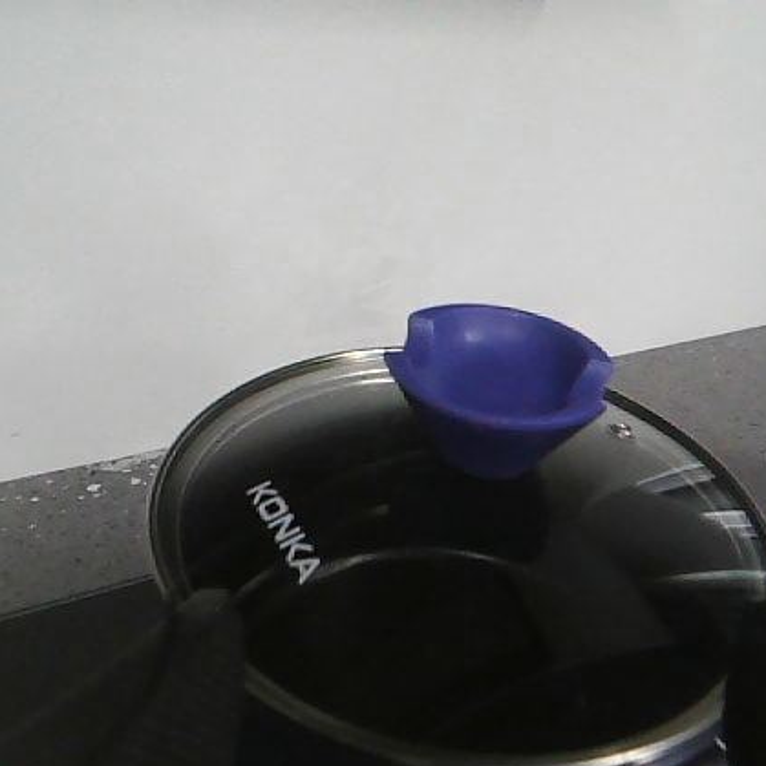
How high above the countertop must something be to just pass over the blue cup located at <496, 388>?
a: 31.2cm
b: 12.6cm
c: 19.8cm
c
